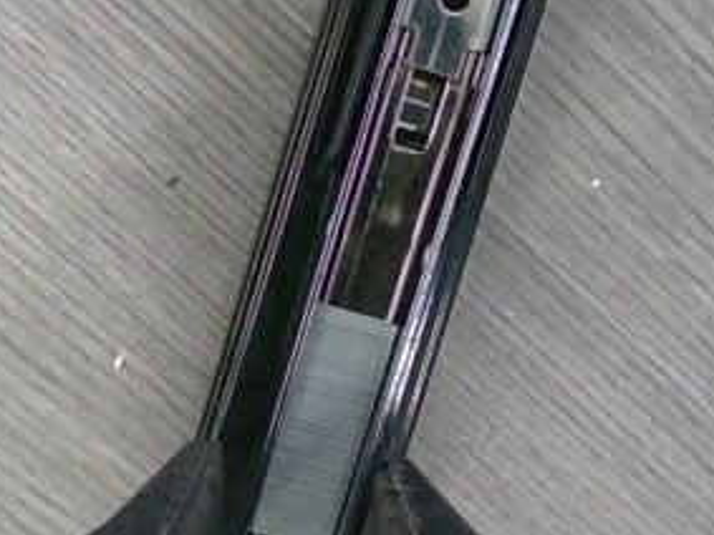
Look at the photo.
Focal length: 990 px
the spot at pixel (256, 3) depth value (inches) ... 6.3
the spot at pixel (278, 526) observed depth (inches) ... 5.9
depth to the spot at pixel (528, 177) (inches) ... 6.5
